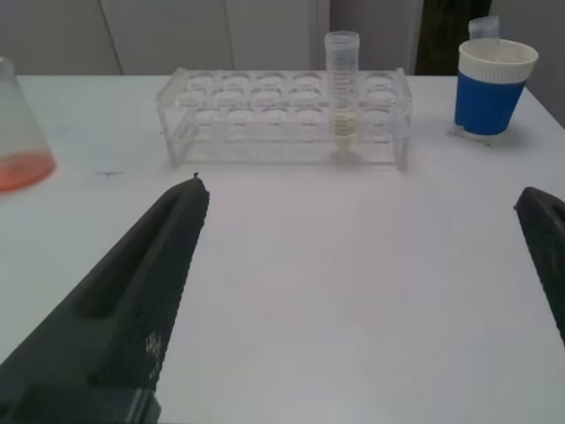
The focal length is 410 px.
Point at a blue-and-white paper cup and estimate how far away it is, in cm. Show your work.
Pixel: (483, 83)
Edge pixels: (493, 136), (499, 39)
Apparent size = √((499 - 493)² + (136 - 39)²) = 97 px
True size ≈ 10.3 cm
Depth = focal length × true size / apparent size = 410 × 10.3 / 97 = 43.5 cm
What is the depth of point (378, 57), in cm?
125.1
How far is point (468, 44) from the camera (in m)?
0.440
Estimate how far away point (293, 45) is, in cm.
111.7
